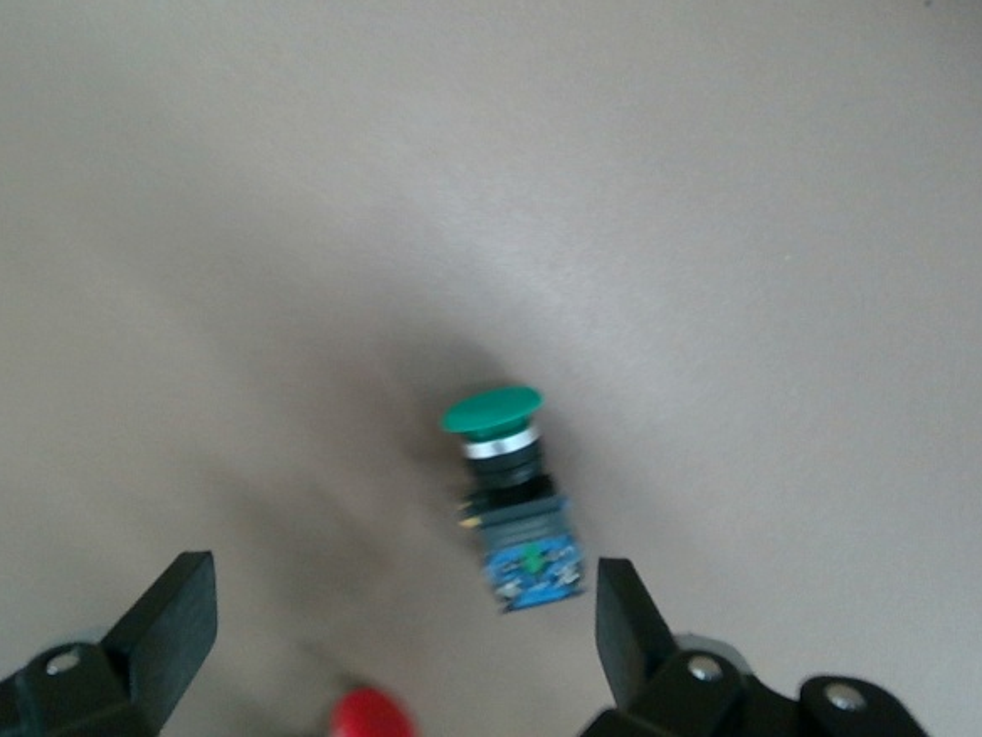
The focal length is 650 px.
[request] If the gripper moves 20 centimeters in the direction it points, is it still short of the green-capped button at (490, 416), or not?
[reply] no
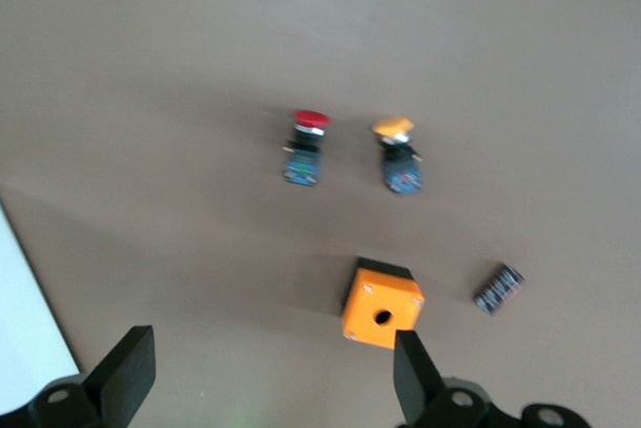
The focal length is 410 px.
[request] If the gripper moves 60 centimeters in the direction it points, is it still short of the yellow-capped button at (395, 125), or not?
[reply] no
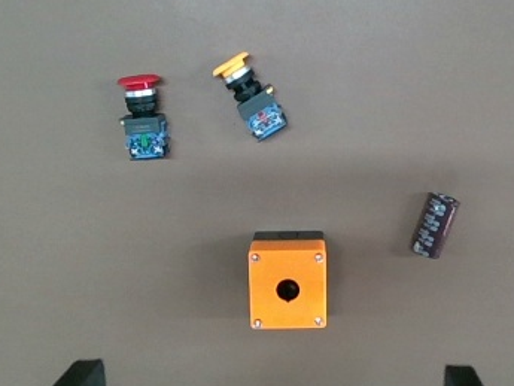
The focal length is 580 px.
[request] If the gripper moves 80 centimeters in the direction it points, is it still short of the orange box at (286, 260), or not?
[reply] no
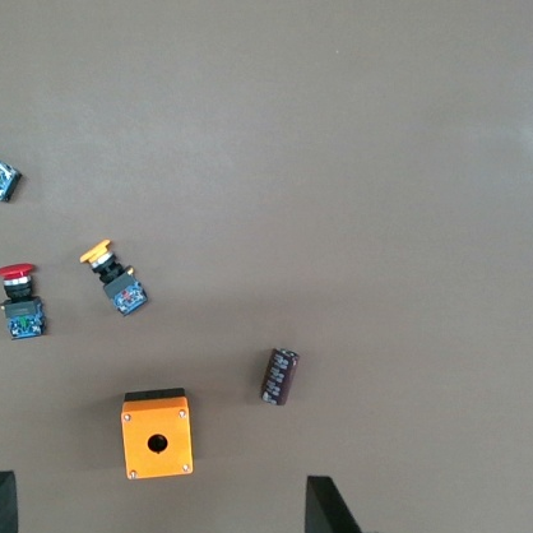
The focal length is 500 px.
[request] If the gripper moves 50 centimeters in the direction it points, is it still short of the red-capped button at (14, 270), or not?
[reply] no
